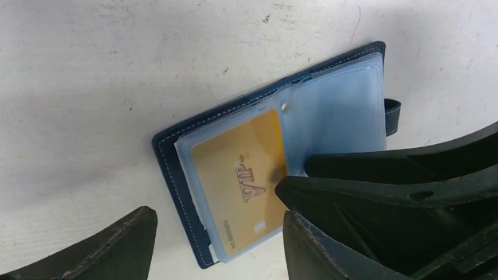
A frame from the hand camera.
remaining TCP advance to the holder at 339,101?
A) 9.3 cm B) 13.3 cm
A
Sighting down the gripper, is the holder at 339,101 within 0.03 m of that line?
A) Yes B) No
B
